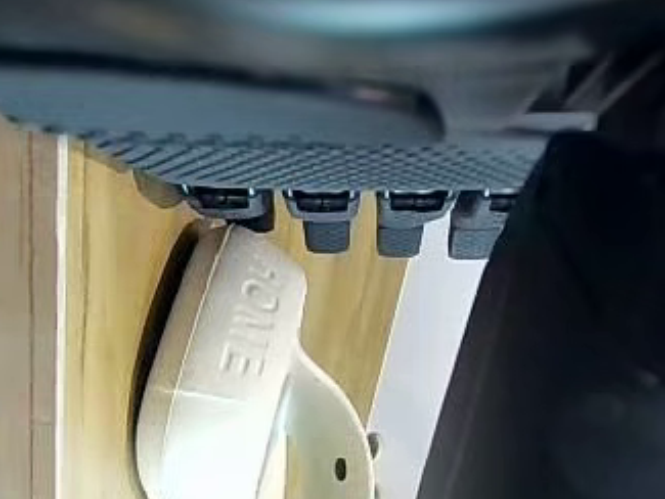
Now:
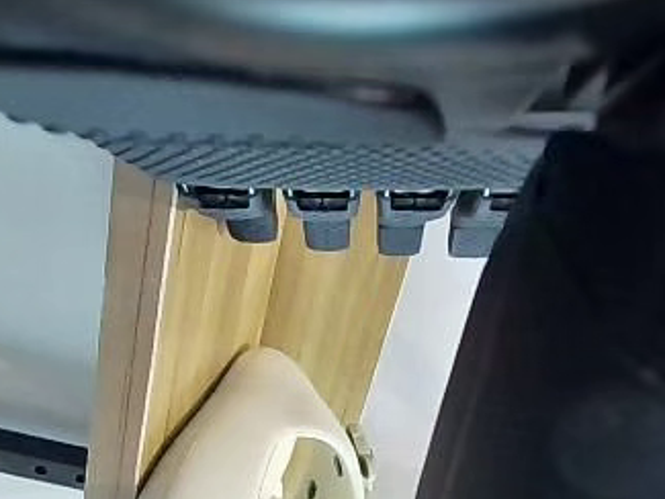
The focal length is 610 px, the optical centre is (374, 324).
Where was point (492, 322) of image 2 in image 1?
on the gripper
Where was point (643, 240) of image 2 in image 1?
on the gripper
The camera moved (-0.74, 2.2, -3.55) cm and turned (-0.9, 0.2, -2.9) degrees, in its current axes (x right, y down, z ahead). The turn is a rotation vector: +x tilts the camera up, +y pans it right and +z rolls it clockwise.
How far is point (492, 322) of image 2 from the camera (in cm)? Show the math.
Match in image 1: it moves with the camera, so can't triangulate
Estimated depth ≈ 6.2 cm
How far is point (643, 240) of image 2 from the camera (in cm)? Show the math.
Match in image 1: it moves with the camera, so can't triangulate
Estimated depth ≈ 5.0 cm
